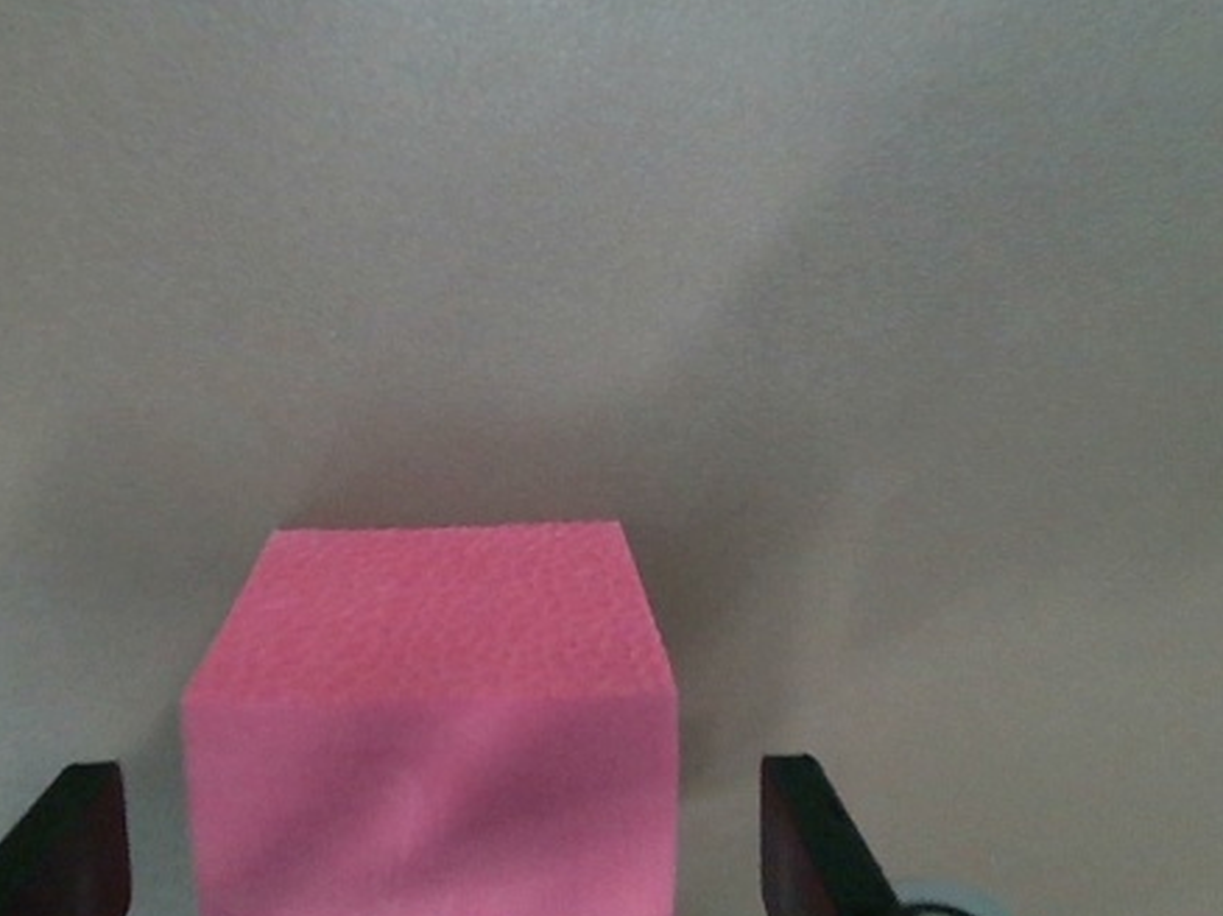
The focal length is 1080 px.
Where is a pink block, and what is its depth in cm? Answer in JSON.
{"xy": [434, 710], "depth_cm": 12.5}
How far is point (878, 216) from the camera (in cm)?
17.6
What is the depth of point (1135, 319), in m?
0.18
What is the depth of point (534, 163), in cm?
17.4
